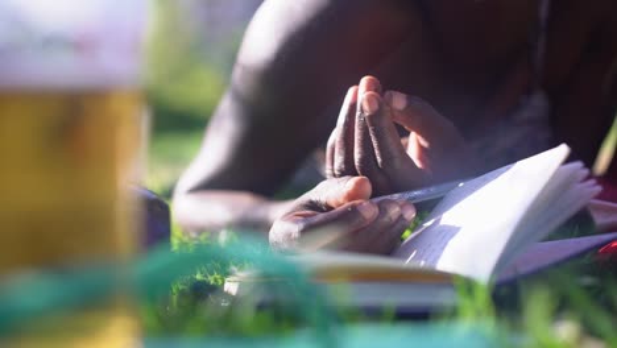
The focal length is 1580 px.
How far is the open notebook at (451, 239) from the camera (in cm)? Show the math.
Edges: (245, 296), (586, 168)
Actual span ≈ 28.9 cm
Span in the image = √((586 − 245)² + (296 − 168)²) = 364 px
Depth = focal length × actual span / span in the image = 1580 × 28.9 / 364 = 125.4 cm
